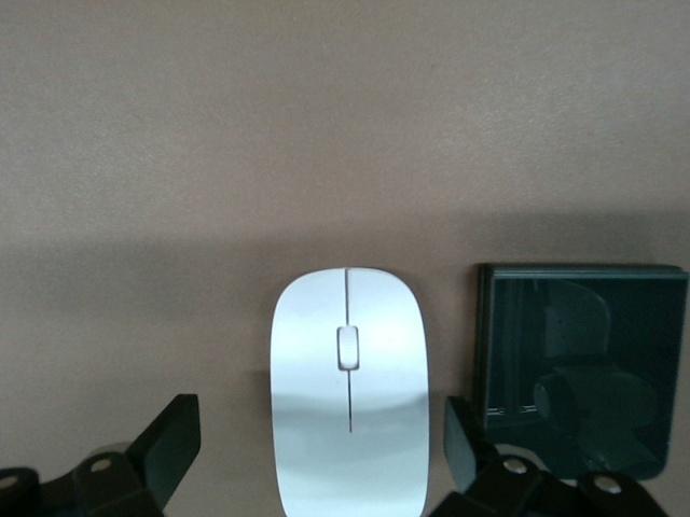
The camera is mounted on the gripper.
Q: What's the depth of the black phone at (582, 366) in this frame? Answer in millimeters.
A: It's roughly 152 millimeters from the lens.
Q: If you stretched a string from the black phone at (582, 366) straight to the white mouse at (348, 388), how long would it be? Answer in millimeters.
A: 86 millimeters or so.
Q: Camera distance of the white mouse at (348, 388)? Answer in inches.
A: Maybe 5.7 inches.
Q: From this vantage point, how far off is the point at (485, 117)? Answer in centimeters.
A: That's 15.4 centimeters.
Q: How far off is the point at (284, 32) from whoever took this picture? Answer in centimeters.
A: Maybe 15.0 centimeters.
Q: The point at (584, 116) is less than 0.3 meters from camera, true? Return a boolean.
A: True
